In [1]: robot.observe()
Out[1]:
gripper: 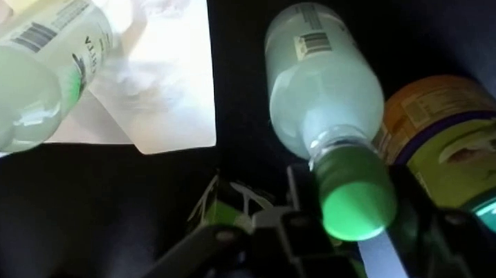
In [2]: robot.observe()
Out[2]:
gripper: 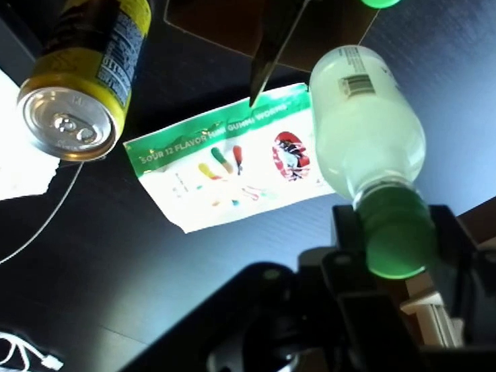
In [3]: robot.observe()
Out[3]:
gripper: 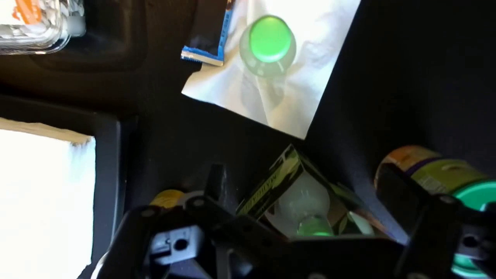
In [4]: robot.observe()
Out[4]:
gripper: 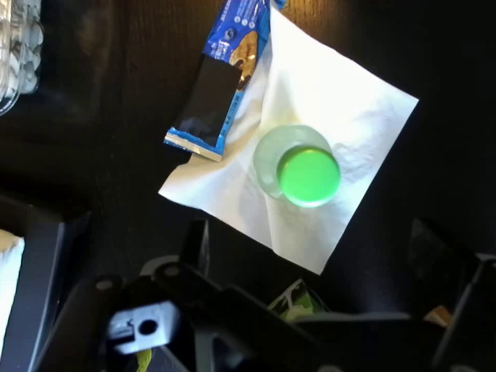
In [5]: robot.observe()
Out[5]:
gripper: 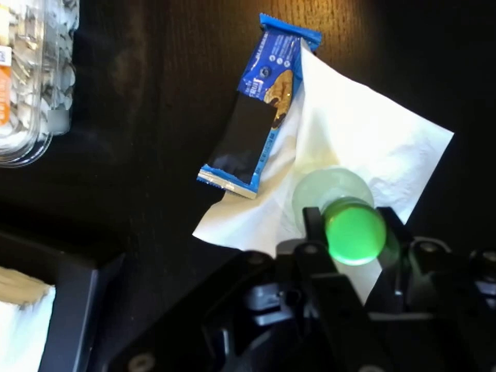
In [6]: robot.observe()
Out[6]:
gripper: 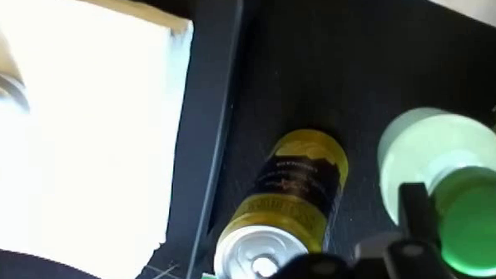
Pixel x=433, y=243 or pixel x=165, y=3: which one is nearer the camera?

pixel x=433, y=243

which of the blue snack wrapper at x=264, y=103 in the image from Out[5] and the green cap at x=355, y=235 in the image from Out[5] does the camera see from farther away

the blue snack wrapper

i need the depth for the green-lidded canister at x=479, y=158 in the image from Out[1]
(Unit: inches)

roughly 8.8 in

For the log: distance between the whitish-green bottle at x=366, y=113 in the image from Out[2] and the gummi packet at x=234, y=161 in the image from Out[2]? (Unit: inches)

roughly 11.9 in

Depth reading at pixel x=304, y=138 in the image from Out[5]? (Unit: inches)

roughly 11.5 in

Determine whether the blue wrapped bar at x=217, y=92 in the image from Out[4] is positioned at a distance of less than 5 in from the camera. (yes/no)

no

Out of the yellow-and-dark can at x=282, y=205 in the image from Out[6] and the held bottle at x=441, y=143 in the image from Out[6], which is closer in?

the held bottle

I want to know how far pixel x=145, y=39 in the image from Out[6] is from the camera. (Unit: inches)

roughly 13.9 in

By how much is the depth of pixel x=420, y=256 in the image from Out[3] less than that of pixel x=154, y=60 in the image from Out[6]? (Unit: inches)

11.0 in

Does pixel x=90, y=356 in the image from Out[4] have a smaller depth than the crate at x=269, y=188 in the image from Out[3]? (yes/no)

yes

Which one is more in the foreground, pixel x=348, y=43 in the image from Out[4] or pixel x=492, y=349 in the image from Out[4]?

pixel x=492, y=349 in the image from Out[4]

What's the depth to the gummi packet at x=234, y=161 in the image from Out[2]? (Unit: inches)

roughly 19.3 in

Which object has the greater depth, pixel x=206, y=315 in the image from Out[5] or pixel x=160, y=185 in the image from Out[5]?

pixel x=160, y=185 in the image from Out[5]

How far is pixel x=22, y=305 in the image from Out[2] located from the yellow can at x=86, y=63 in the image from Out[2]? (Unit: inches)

roughly 20.8 in

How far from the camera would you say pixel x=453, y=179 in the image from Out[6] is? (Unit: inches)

roughly 5.9 in

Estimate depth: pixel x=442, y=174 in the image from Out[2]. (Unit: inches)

roughly 20.9 in

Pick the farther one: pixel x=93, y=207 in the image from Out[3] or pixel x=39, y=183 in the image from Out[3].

pixel x=93, y=207 in the image from Out[3]

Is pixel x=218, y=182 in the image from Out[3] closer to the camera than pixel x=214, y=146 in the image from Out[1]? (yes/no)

yes

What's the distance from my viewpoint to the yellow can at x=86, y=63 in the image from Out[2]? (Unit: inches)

roughly 11.6 in

